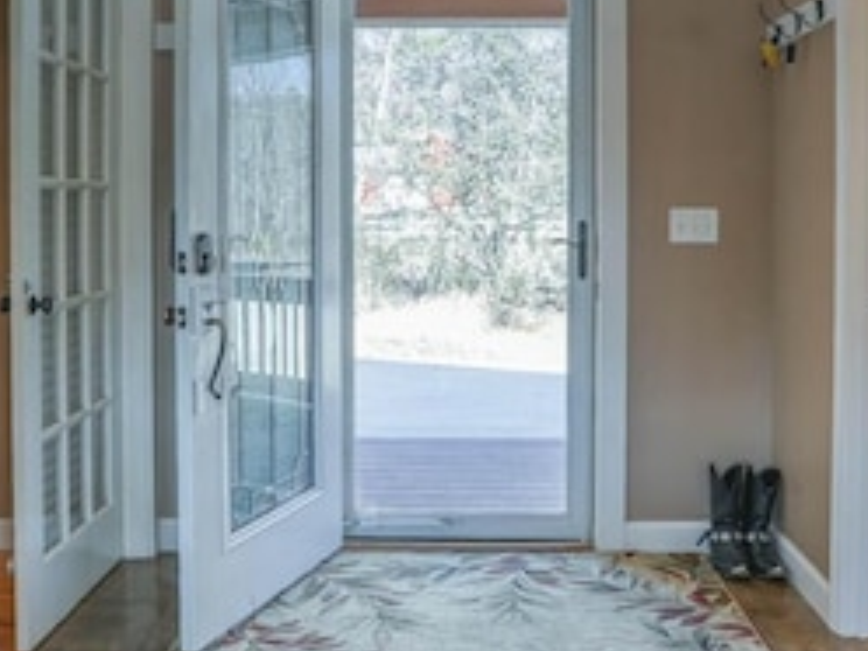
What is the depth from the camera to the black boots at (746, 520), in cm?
358.6
